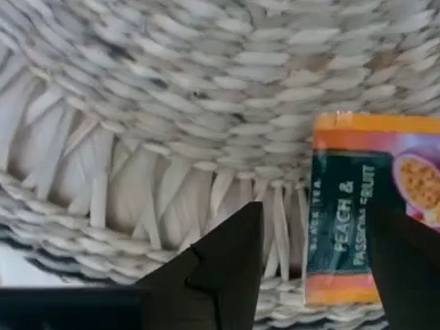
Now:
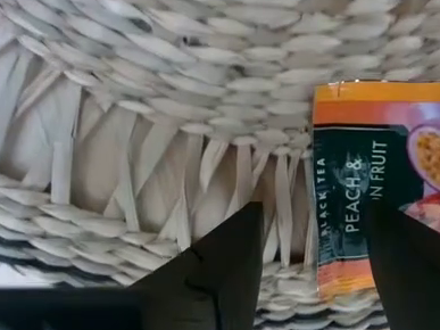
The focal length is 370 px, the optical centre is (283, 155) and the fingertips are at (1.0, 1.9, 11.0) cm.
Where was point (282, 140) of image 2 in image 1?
[278, 174]
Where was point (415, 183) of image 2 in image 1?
[399, 204]
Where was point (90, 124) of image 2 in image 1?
[120, 163]
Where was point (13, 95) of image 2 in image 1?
[60, 141]
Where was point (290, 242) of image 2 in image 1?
[288, 260]
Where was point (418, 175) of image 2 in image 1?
[402, 197]
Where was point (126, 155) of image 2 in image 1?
[150, 187]
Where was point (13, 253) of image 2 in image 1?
[61, 266]
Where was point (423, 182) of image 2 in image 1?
[406, 203]
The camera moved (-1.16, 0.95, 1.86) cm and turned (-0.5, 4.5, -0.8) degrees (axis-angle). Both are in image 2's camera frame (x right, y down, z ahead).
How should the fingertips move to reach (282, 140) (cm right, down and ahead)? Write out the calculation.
Match in image 1: (278, 174)
Lens distortion: small
With the camera's turn undone = (278, 174) rotated by (0.5, -4.5, 0.8) degrees = (249, 171)
Disparity in x = 249 − 282 = -33 px
Pixels from centre = 249 − 283 = -34 px
Depth = (focal length × move right − pixels from centre × move ahead) ÷ disparity = (370 × (-1.16) − (-34) × 1.86) ÷ (-33) = (-429.2 − (-63.24)) ÷ (-33) = -365.96 ÷ (-33) = 11.1 cm
Right of the camera = (x − centre x) × depth ÷ focal length = (282 − 283) × 11.1 ÷ 370 = 0.0 cm
Down from the camera = (y − centre y) × depth ÷ focal length = (140 − 155) × 11.1 ÷ 370 = -0.5 cm
From the fingertips = (right, down, depth) − fingertips = (0.0, -0.5, 11.1) − (1.0, 1.9, 11.0) = (-1.0, -2.4, 0.1) cm
If I closed now, would that point be between the fingertips? no
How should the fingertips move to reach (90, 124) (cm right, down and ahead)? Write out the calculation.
Match in image 1: (120, 163)
Lens distortion: small
With the camera's turn undone = (120, 163) rotated by (0.5, -4.5, 0.8) degrees = (84, 157)
Disparity in y = 157 − 124 = 33 px
Pixels from centre = 157 − 155 = 2 px
Depth = (focal length × move down − pixels from centre × move ahead) ÷ disparity = (370 × 0.95 − 2 × 1.86) ÷ 33 = (351.5 − 3.72) ÷ 33 = 347.78 ÷ 33 = 10.5 cm
Right of the camera = (x − centre x) × depth ÷ focal length = (90 − 283) × 10.5 ÷ 370 = -5.5 cm
Down from the camera = (y − centre y) × depth ÷ focal length = (124 − 155) × 10.5 ÷ 370 = -0.9 cm
From the fingertips = (right, down, depth) − fingertips = (-5.5, -0.9, 10.5) − (1.0, 1.9, 11.0) = (-6.5, -2.8, -0.5) cm
If I closed now, would that point be between the fingertips? no
